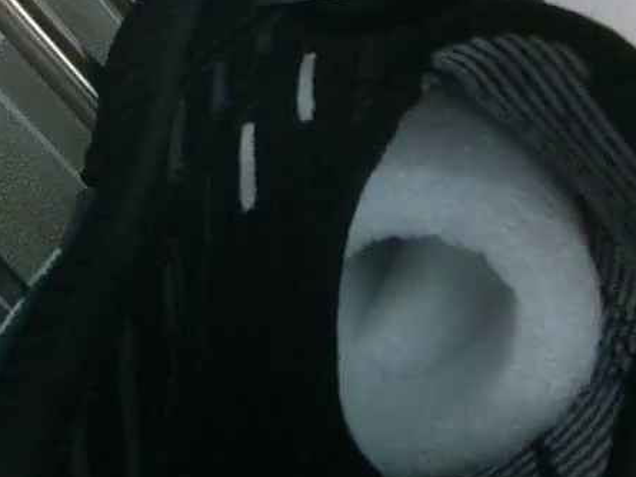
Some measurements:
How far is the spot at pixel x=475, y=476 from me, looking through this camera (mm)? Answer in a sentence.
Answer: The depth of the spot at pixel x=475, y=476 is 242 mm.
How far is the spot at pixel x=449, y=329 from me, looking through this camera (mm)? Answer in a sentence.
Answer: The depth of the spot at pixel x=449, y=329 is 237 mm.
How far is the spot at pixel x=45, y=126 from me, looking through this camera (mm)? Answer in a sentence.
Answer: The depth of the spot at pixel x=45, y=126 is 365 mm.
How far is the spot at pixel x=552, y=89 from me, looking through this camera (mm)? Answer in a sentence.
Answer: The depth of the spot at pixel x=552, y=89 is 210 mm.
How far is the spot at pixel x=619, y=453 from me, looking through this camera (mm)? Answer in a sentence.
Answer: The depth of the spot at pixel x=619, y=453 is 231 mm.
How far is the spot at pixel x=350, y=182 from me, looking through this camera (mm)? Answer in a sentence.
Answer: The depth of the spot at pixel x=350, y=182 is 211 mm.
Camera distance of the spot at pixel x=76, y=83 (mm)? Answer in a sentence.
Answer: The camera's distance to the spot at pixel x=76, y=83 comes out to 286 mm.
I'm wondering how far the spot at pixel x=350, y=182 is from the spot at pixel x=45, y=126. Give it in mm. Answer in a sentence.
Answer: The Euclidean distance from the spot at pixel x=45, y=126 to the spot at pixel x=350, y=182 measures 177 mm.
